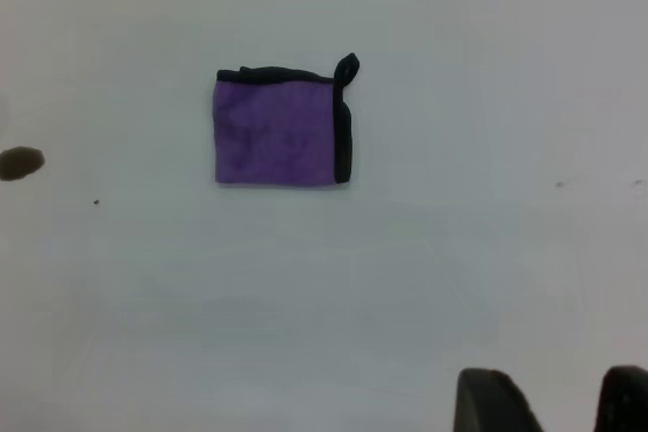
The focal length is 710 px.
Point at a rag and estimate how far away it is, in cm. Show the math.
Position in the image: (279, 128)
Opposite edges: (213, 120), (351, 120)
Size in the image = 351 - 213 = 138 px
Real size ≈ 11.9 cm
Distance = focal length × real size / size in the image = 710 × 11.9 / 138 = 61.2 cm
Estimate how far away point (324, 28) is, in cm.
66.5
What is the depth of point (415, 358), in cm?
49.6
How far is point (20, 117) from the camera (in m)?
0.632
